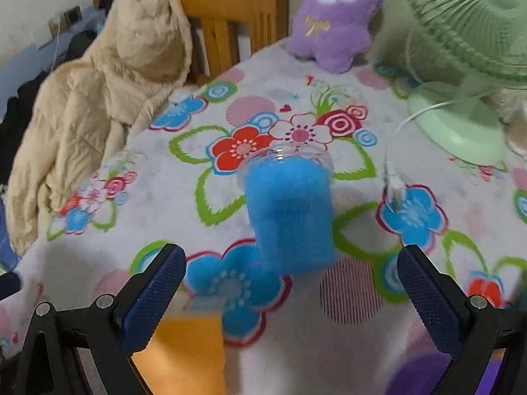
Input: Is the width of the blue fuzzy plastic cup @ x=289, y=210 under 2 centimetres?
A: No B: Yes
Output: A
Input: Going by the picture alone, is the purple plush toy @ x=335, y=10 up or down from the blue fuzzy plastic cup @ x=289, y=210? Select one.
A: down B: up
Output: B
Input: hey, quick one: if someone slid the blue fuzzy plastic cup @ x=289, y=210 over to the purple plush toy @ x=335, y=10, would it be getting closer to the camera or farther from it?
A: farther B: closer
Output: A
